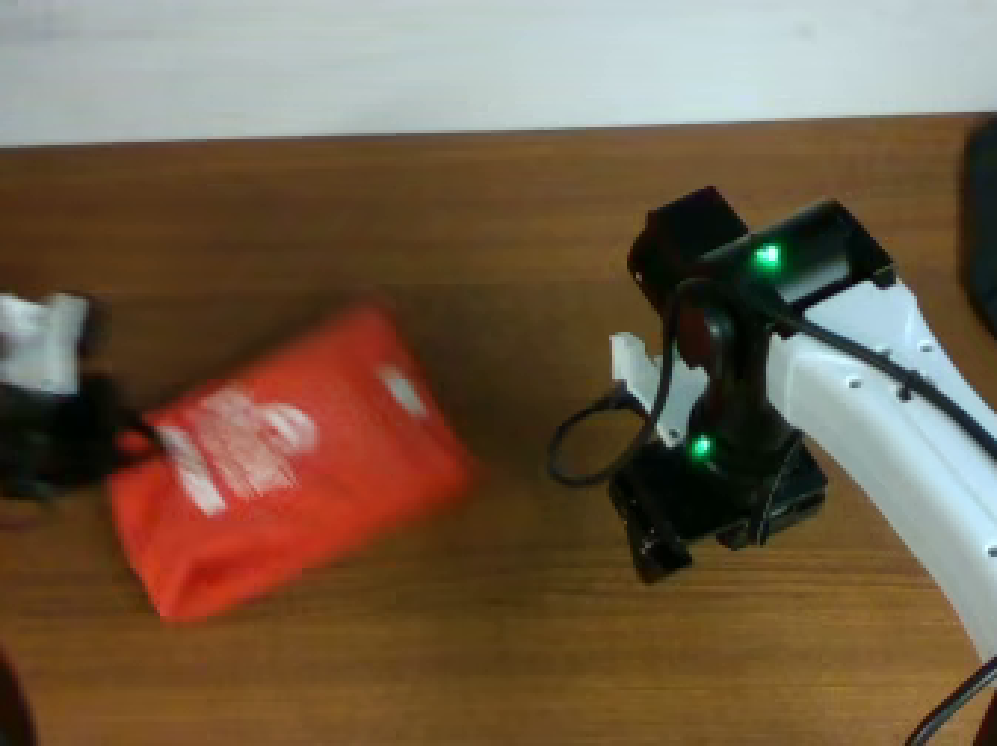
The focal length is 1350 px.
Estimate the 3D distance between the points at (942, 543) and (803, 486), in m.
0.22
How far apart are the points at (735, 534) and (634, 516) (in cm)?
5.6
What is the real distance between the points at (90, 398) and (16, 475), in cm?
6.7
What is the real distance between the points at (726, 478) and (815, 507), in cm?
8.4
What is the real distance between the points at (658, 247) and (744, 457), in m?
0.12
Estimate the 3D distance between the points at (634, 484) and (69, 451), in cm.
38.1
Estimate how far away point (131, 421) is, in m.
0.94
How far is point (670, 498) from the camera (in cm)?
73.2
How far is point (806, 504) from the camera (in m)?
0.77
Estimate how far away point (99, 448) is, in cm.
86.8
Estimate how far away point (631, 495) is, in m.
0.75
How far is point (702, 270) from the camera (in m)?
0.61
